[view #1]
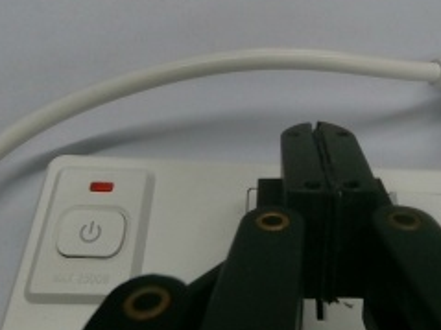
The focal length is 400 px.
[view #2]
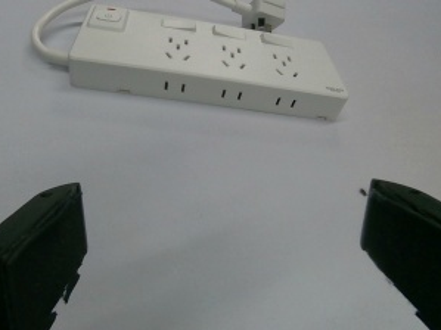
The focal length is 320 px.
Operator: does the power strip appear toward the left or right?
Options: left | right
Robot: left
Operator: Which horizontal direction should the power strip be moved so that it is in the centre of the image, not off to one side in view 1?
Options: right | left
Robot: right
